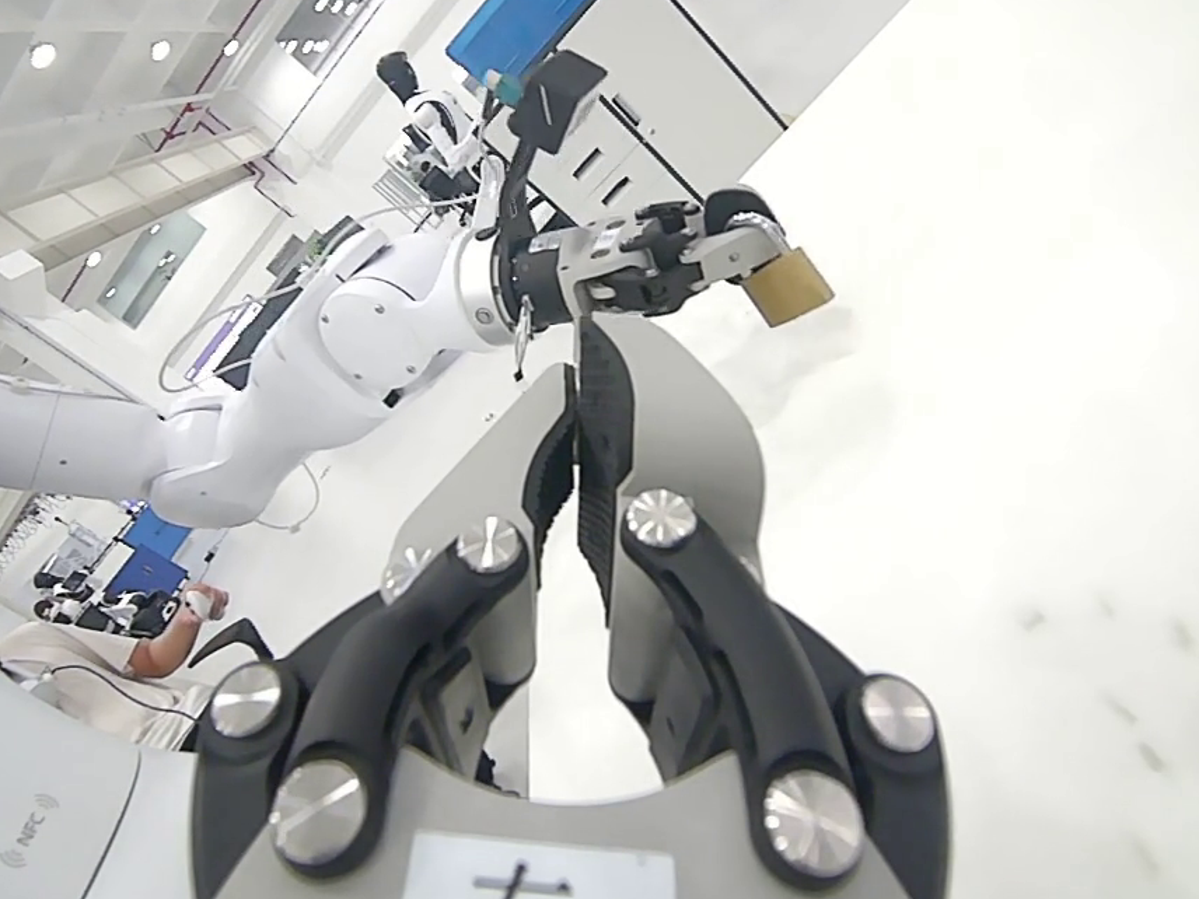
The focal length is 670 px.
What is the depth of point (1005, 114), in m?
0.37
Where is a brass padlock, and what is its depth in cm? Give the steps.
Location: (790, 287)
Endpoints: (757, 308), (816, 271)
Size in pixels = √((816 − 757)² + (308 − 271)²) = 70 px
Physical size ≈ 3.8 cm
Depth = focal length × physical size / size in pixels = 670 × 3.8 / 70 = 36.4 cm
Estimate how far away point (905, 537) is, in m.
0.27
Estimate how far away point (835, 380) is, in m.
0.36
